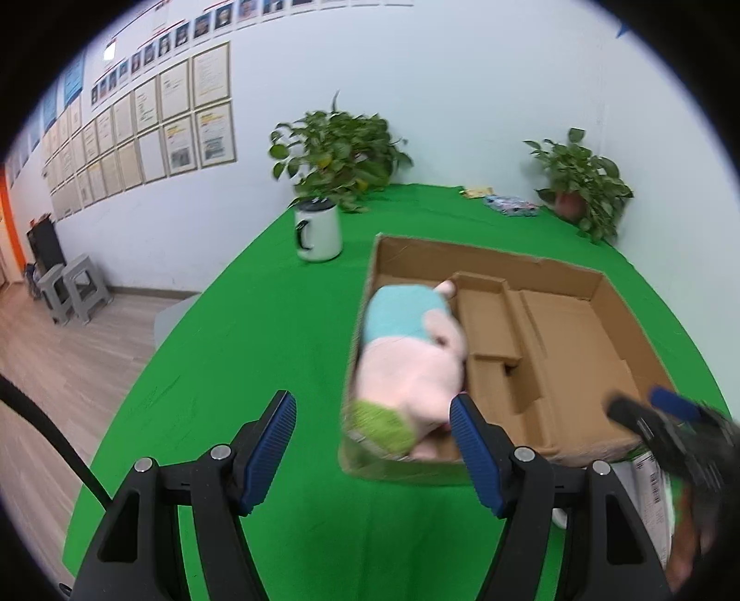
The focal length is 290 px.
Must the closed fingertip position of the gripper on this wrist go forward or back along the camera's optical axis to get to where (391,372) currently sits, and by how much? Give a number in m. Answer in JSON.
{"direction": "forward", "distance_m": 0.085}

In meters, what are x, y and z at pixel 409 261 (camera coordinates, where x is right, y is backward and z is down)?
(0.064, -0.450, -0.091)

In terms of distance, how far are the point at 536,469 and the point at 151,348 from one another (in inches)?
71.30

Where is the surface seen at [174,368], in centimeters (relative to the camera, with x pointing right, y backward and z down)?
(-26.7, -31.5, 6.8)

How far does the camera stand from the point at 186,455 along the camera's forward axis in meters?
0.226

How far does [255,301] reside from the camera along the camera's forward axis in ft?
1.410

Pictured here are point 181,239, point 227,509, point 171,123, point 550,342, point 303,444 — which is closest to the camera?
point 227,509

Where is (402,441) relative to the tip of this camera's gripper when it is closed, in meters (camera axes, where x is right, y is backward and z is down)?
(0.024, -0.066, 0.057)

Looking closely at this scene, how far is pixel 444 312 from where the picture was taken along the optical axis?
26.2 cm

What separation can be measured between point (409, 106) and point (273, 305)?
2.986 feet

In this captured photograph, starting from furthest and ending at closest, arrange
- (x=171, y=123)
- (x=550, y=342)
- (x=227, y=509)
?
(x=171, y=123) → (x=550, y=342) → (x=227, y=509)

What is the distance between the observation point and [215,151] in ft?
3.334

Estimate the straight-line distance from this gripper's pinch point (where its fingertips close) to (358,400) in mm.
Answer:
86

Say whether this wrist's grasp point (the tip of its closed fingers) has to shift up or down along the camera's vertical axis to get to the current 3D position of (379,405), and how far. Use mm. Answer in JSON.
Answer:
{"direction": "down", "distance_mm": 30}

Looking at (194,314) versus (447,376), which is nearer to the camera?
(447,376)

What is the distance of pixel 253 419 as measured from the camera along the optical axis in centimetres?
27.1

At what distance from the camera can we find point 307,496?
0.698ft

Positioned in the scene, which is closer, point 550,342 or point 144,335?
point 550,342

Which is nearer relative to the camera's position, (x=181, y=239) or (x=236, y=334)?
(x=236, y=334)

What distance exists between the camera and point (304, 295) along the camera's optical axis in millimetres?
441

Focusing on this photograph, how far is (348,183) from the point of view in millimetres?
783

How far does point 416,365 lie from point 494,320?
0.542 ft

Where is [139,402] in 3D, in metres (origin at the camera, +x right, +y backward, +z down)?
(-0.300, -0.263, 0.110)

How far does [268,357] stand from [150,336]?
1.599 m

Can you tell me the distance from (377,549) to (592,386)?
33.3 cm

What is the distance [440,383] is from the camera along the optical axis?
20.5 centimetres

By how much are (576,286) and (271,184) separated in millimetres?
1197
